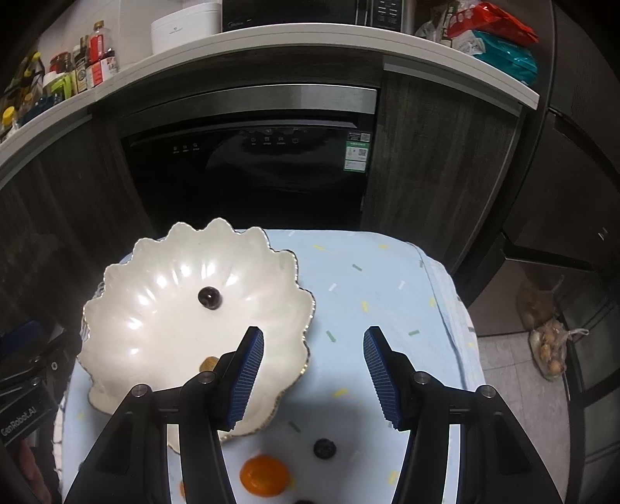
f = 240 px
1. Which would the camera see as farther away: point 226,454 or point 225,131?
Point 225,131.
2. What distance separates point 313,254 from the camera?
35.1 centimetres.
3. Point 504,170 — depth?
37.7 centimetres.
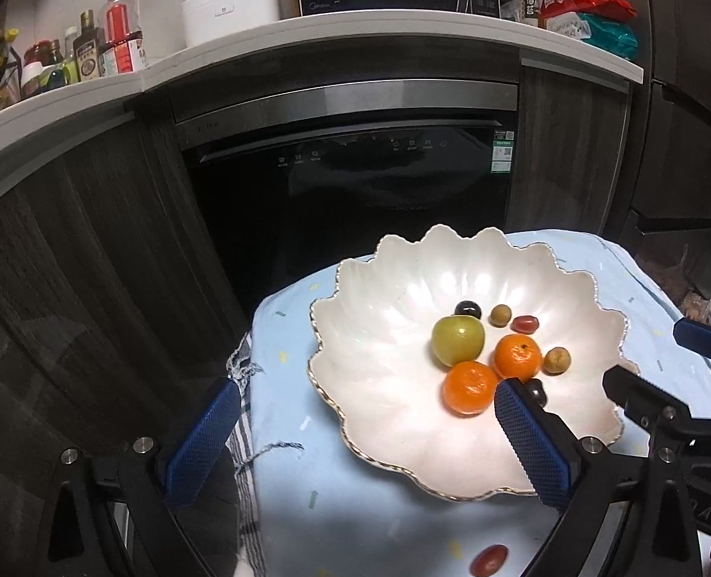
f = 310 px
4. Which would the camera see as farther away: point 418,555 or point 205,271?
Point 205,271.
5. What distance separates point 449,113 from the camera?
43.4 centimetres.
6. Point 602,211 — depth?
57.0 centimetres.
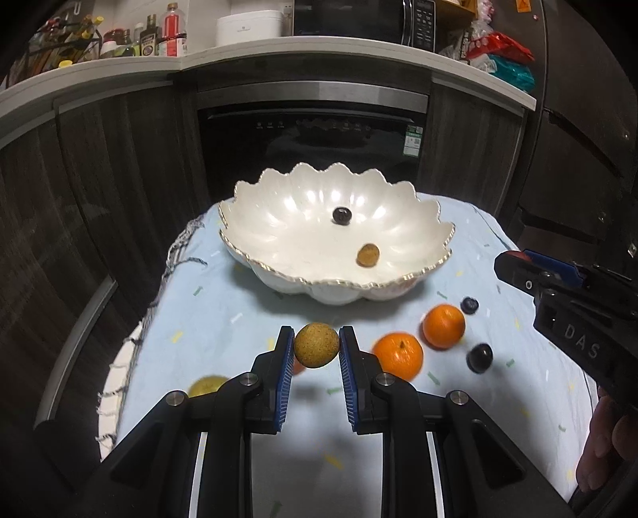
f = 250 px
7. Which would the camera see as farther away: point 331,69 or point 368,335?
Point 331,69.
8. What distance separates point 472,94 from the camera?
39.7 centimetres.
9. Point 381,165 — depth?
57.9 centimetres.
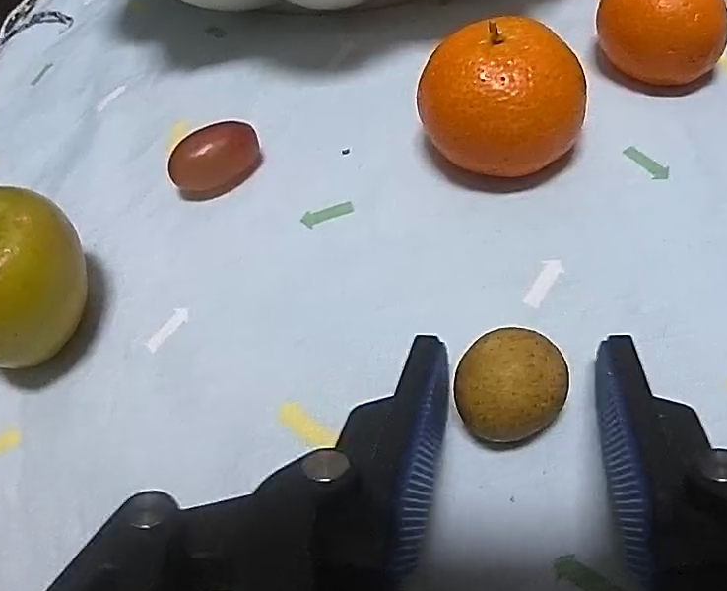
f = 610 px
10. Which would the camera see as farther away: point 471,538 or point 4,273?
Point 4,273.
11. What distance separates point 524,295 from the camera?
13.8 centimetres.
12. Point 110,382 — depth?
14.9 centimetres.
